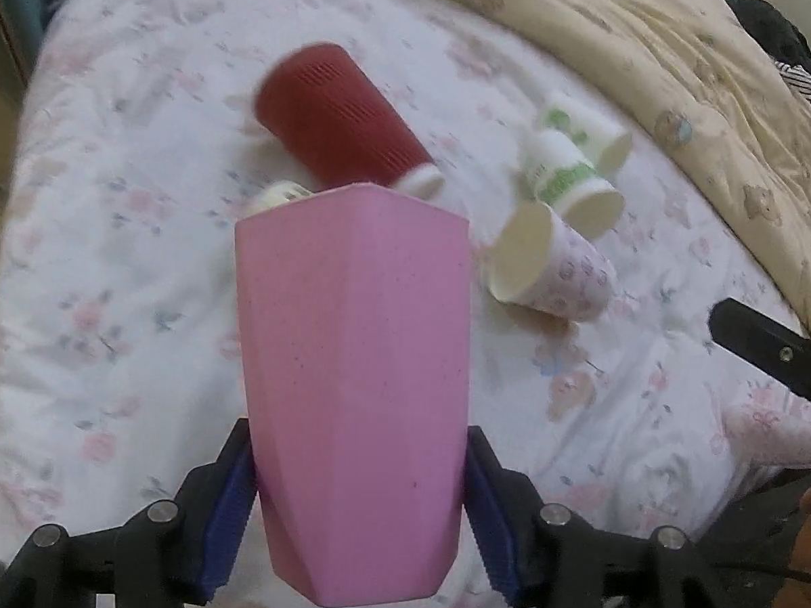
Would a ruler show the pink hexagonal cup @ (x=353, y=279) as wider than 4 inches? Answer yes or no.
no

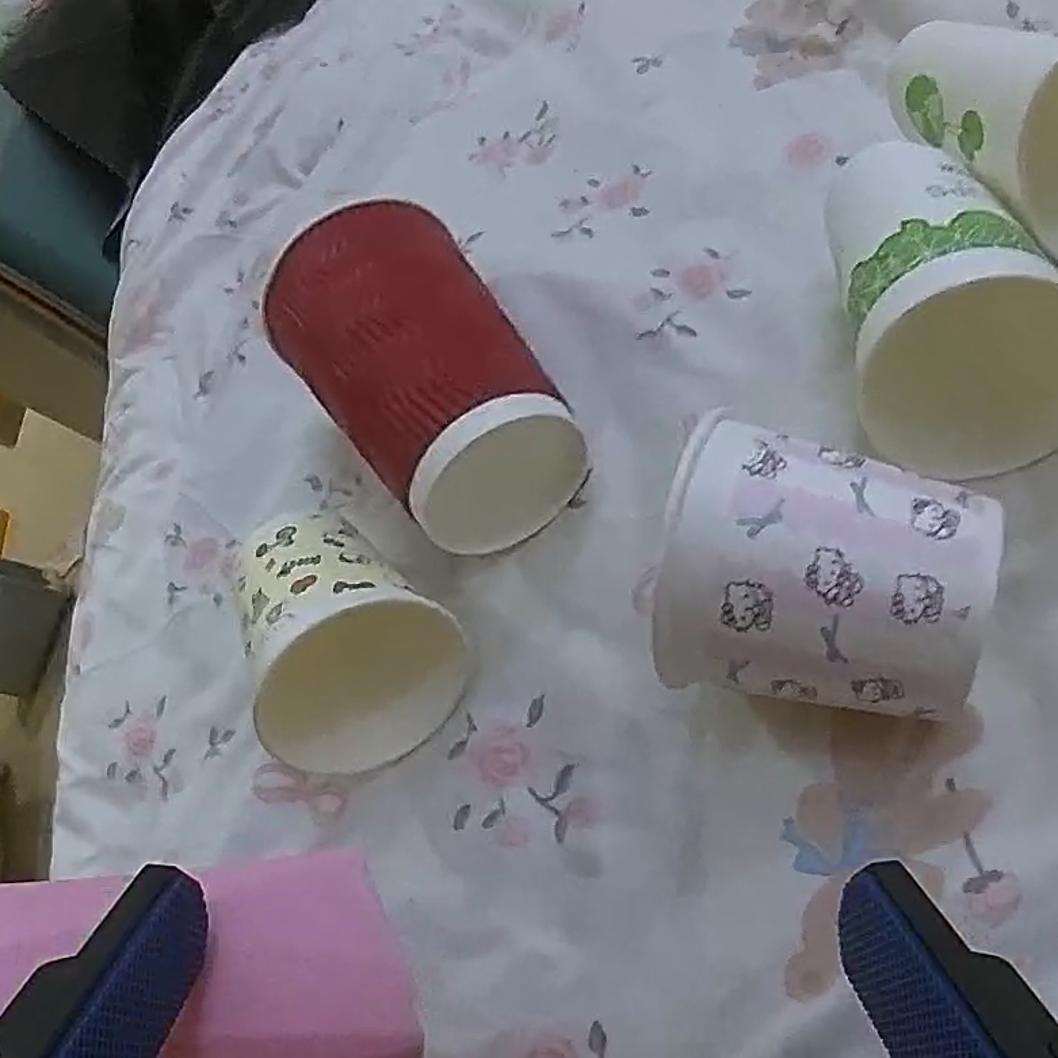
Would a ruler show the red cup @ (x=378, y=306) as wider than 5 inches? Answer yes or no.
no

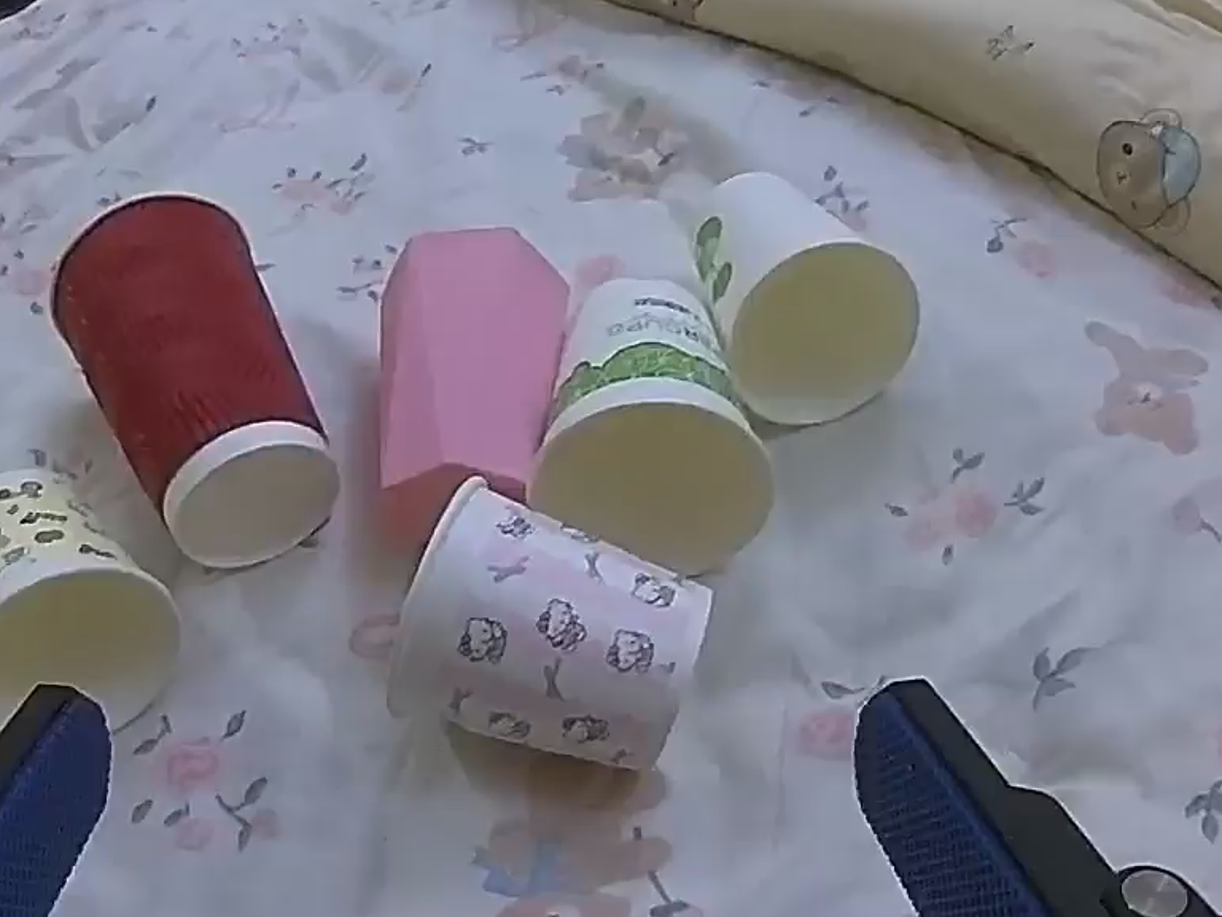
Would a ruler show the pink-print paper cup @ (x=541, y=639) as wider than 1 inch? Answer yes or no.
yes

